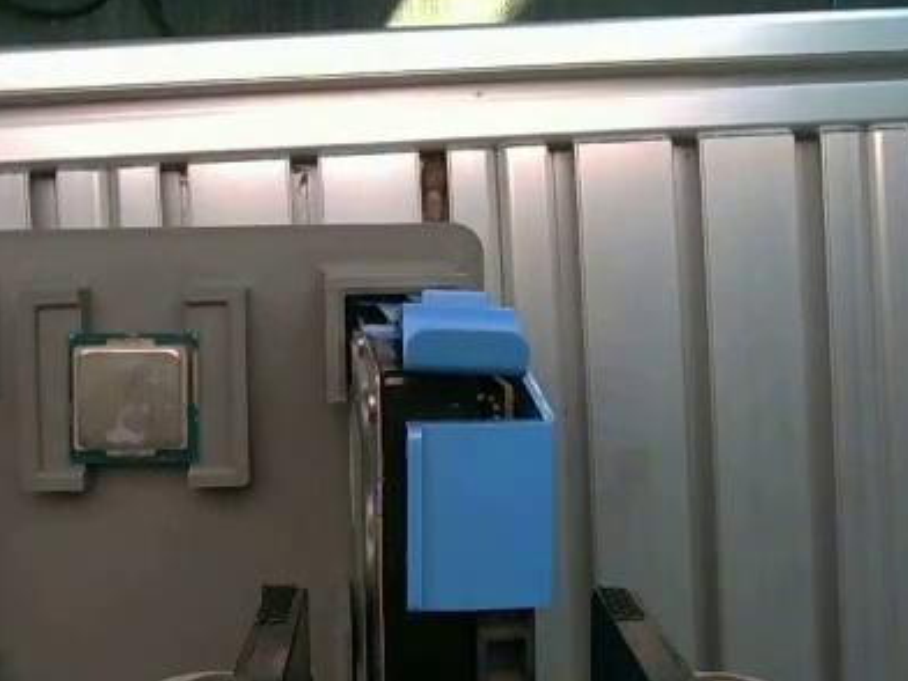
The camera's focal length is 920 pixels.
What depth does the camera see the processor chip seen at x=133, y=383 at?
26.1 centimeters.
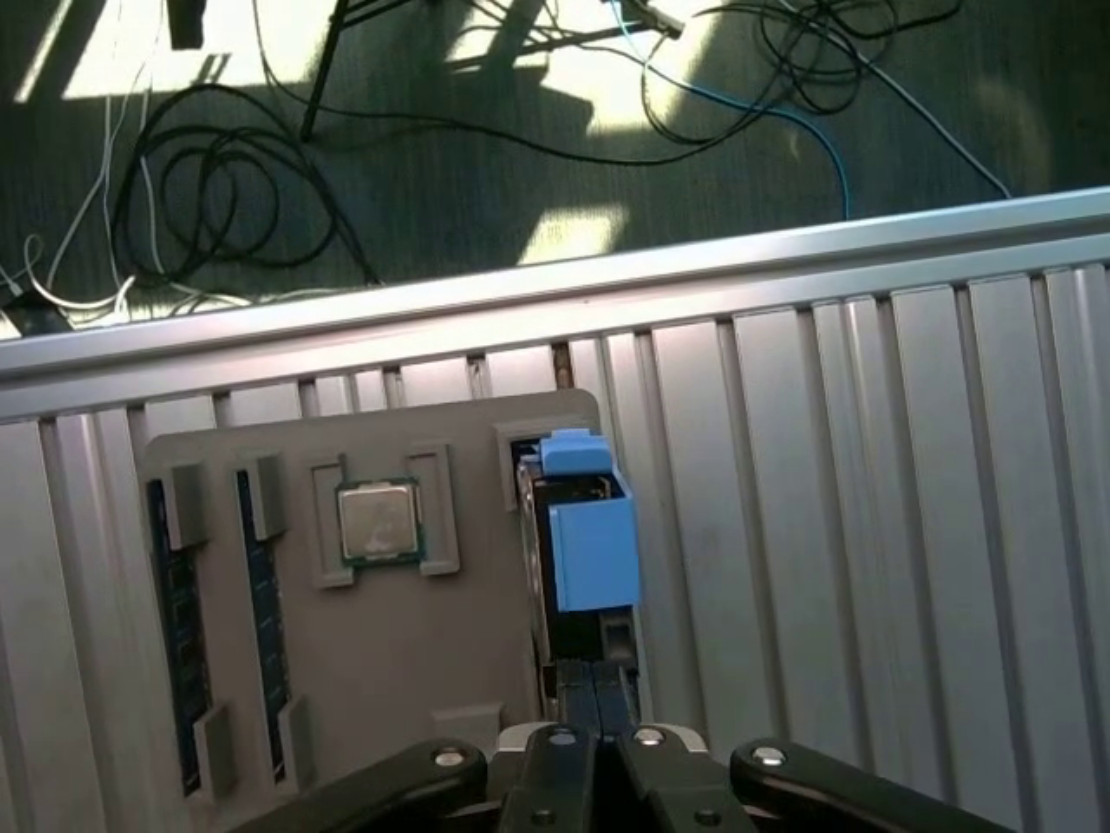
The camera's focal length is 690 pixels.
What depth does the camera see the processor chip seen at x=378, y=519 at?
30.2 centimeters.
